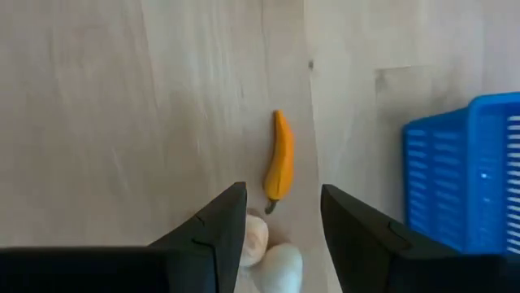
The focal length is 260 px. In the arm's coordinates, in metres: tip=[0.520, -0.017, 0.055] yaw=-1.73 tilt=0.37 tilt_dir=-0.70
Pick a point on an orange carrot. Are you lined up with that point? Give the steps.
Orange carrot: pixel (280, 165)
Going straight down, the gripper lands at: (260, 174)
Gap right in the image: about 0.009 m
Gap up in the image: about 0.006 m
Image right, in the arm's axes = (cos(yaw), sin(yaw)) = (cos(-1.73), sin(-1.73)) = (-0.159, -0.987)
Image up, in the arm's axes = (-sin(yaw), cos(yaw)) = (0.987, -0.159)
Move = gap right * image right + gap up * image up = 0.009 * (-0.159, -0.987) + 0.006 * (0.987, -0.159) = (0.004, -0.010) m
Target = tip + move = (0.520, -0.017) + (0.004, -0.010) = (0.524, -0.027) m
Distance to move = sqrt(0.004^2 + (-0.010)^2) = 0.011 m
Lined up (within 0.02 m)? 0.011 < 0.02, so yes
